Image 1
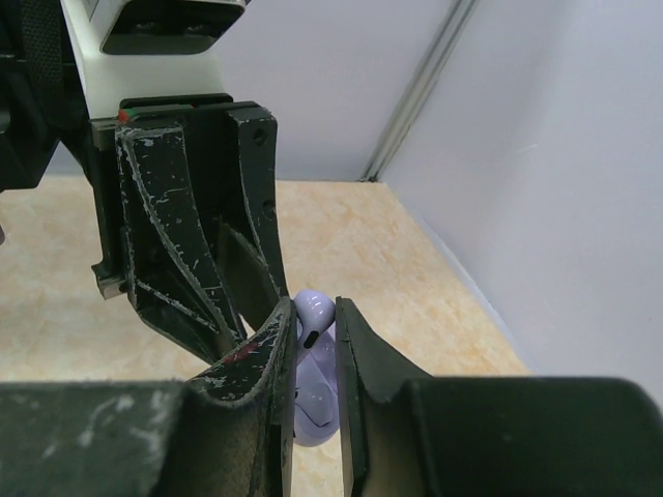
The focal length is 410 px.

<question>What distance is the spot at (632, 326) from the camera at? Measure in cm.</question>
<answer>Looks like 54.2 centimetres.</answer>
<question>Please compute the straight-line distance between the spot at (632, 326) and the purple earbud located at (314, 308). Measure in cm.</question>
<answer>Somewhere around 58.2 centimetres.</answer>
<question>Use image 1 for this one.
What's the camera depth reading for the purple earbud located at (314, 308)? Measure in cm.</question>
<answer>14.0 centimetres from the camera.</answer>
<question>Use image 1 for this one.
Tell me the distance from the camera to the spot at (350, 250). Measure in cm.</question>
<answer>Its depth is about 69.2 centimetres.</answer>
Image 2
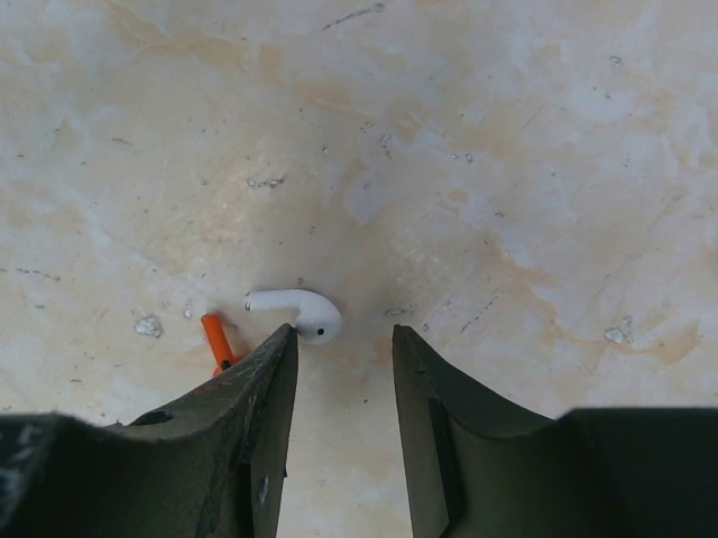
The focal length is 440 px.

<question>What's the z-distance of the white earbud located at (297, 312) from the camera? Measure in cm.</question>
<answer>The white earbud located at (297, 312) sits about 15.3 centimetres away.</answer>
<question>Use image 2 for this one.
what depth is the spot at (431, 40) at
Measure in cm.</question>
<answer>Maybe 13.4 centimetres.</answer>
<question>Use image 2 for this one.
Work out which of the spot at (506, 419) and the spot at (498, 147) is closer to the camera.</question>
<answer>I'd say the spot at (506, 419).</answer>
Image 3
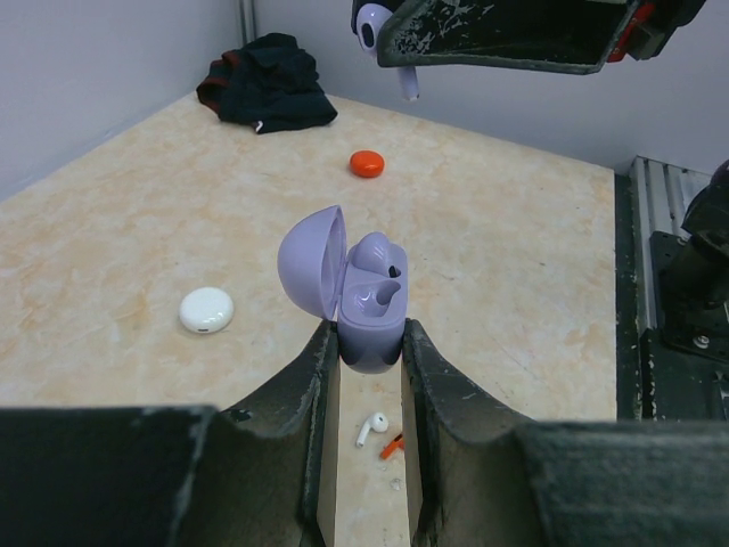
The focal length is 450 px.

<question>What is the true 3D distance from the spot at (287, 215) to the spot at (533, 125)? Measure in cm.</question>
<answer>Roughly 46.6 centimetres in a straight line.</answer>
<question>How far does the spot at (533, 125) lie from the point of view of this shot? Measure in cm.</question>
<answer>75.1 centimetres or so.</answer>
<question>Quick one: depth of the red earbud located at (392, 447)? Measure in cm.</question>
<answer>Estimated at 34.9 centimetres.</answer>
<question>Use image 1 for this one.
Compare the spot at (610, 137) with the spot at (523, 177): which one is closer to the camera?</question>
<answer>Looks like the spot at (610, 137).</answer>
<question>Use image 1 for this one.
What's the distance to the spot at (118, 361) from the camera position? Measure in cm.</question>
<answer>Maybe 41.7 centimetres.</answer>
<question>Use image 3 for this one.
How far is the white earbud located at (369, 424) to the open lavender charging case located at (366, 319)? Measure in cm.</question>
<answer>I'd say 26.3 centimetres.</answer>
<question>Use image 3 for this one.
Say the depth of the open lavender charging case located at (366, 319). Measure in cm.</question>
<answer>The depth is 12.5 centimetres.</answer>
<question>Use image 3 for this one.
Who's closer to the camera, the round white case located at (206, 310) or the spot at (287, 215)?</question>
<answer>The round white case located at (206, 310).</answer>
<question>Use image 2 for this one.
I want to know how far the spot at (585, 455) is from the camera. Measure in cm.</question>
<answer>3.5 centimetres or so.</answer>
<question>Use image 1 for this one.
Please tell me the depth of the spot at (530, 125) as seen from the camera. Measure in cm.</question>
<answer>The camera is 64.2 centimetres from the spot at (530, 125).</answer>
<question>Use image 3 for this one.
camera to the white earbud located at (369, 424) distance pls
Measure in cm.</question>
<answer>Looks like 36.4 centimetres.</answer>
